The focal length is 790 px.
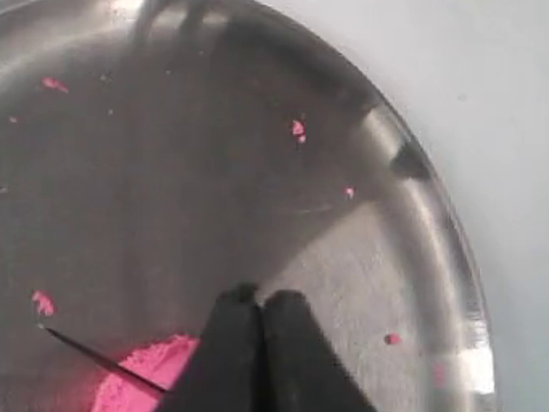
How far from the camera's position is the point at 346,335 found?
0.302 meters

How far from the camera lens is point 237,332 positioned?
0.102 metres

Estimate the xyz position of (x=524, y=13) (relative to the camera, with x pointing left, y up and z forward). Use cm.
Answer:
(-13.6, 10.5, 43.0)

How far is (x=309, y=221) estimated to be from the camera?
0.988 ft

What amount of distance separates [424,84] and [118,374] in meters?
0.202

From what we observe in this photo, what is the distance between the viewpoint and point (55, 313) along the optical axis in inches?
9.10

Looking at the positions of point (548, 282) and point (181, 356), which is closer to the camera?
point (181, 356)

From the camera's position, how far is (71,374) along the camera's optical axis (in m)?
0.231

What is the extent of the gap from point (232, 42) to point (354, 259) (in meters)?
0.097

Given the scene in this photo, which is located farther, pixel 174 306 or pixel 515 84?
pixel 515 84

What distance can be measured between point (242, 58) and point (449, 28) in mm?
143

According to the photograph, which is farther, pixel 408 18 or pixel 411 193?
pixel 408 18

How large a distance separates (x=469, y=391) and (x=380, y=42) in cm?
15.1

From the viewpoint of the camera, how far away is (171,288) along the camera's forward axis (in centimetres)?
25.7

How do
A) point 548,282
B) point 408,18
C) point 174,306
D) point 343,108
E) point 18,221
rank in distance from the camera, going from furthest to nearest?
point 548,282, point 408,18, point 343,108, point 174,306, point 18,221

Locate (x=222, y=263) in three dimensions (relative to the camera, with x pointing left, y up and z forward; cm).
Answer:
(1.8, -1.9, 27.2)

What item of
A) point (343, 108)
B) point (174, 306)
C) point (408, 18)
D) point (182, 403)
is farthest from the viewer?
point (408, 18)

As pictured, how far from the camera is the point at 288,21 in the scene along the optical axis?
0.962 feet

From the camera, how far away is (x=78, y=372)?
233mm

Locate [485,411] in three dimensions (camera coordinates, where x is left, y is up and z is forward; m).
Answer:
(-0.083, -0.081, 0.327)

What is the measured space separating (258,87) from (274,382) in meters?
0.212

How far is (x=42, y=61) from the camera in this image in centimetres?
23.8

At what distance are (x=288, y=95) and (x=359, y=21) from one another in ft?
0.216
